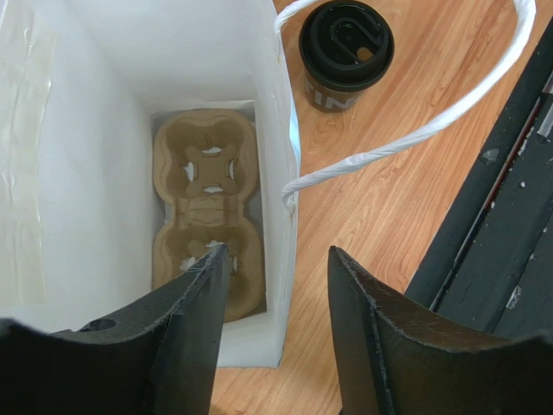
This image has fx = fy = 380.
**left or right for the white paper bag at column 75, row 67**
Left.

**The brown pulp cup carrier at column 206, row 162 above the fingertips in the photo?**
Yes.

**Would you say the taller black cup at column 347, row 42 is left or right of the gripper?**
From what I can see, right.

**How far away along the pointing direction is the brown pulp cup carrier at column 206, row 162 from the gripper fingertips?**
Approx. 0.234 m.

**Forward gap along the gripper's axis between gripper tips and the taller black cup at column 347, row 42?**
About 0.253 m along the axis.

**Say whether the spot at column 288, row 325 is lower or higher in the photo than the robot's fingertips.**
In the photo, the spot at column 288, row 325 appears lower than the robot's fingertips.

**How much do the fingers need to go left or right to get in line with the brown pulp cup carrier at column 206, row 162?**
Roughly 0.084 m to the left.

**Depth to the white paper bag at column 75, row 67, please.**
I'd say 0.240 m.

